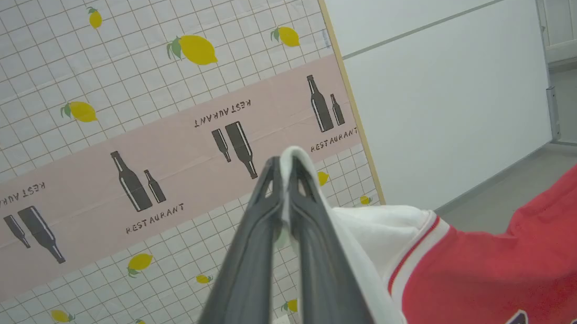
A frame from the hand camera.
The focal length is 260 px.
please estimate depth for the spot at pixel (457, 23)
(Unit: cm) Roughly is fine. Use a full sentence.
The depth of the spot at pixel (457, 23) is 106 centimeters.
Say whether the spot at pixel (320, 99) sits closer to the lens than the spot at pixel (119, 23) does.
no
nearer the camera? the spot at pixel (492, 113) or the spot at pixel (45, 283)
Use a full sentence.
Of the spot at pixel (492, 113) and the spot at pixel (45, 283), the lower depth value goes to the spot at pixel (45, 283).
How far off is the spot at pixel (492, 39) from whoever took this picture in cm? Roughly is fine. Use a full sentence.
The spot at pixel (492, 39) sits 113 centimeters from the camera.
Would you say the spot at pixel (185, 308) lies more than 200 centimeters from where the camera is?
no
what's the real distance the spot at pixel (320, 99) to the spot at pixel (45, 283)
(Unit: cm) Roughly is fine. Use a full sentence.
The distance separating the spot at pixel (320, 99) and the spot at pixel (45, 283) is roughly 93 centimeters.
